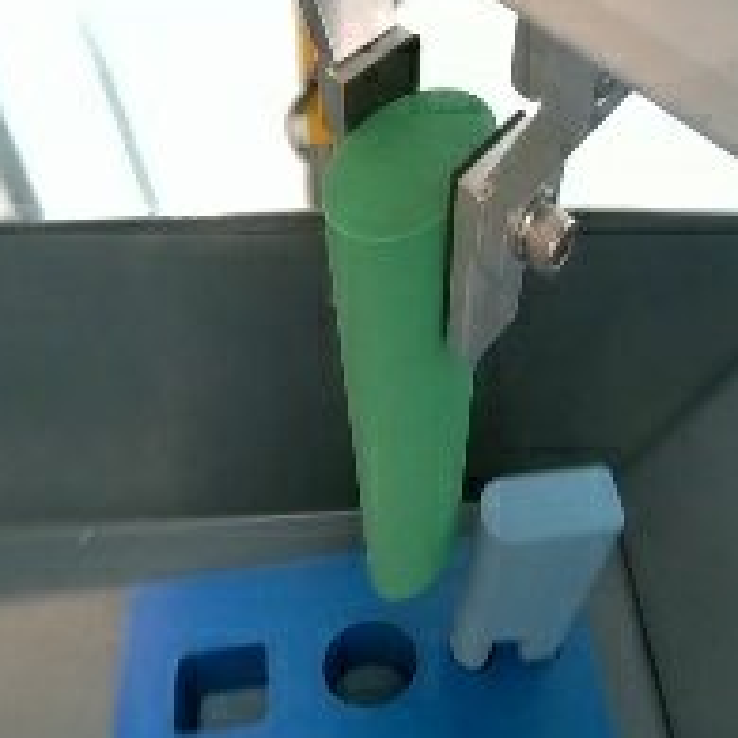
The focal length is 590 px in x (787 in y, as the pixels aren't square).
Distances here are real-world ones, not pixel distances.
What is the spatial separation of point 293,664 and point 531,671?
117 millimetres

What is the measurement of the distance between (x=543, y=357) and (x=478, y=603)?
0.135m

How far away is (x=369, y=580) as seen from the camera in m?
0.307

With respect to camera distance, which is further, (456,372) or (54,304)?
(54,304)

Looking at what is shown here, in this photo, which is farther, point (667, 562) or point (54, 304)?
point (667, 562)

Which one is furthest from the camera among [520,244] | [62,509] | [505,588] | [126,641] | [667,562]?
[62,509]

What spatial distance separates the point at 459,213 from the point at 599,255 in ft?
0.712

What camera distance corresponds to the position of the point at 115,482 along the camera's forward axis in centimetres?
36.4

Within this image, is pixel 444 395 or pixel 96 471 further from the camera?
pixel 96 471

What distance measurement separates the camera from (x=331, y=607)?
0.300m

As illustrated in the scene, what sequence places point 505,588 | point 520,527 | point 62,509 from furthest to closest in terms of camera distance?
point 62,509
point 505,588
point 520,527

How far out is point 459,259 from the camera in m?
0.124

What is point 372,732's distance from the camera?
271 mm

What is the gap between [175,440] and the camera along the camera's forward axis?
35.2 centimetres

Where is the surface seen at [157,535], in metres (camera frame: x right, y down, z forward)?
(-0.132, 0.078, 0.373)

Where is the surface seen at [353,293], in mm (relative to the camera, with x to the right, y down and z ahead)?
(-3, -13, 135)

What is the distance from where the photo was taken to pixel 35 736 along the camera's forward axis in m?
0.317

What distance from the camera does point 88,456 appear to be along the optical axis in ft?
1.160

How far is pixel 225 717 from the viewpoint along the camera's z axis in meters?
0.315

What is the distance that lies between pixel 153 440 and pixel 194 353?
55 mm

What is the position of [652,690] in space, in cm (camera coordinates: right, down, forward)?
(16.3, 13.8, 32.5)

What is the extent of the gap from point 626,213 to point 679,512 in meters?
0.142

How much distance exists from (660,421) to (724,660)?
0.363ft
